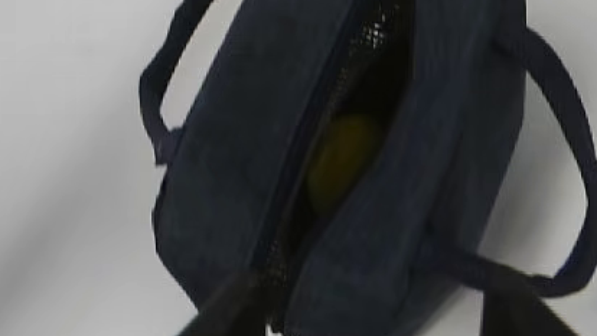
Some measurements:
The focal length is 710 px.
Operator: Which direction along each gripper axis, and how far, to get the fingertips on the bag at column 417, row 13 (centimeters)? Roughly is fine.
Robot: right 3; up 1; forward 21
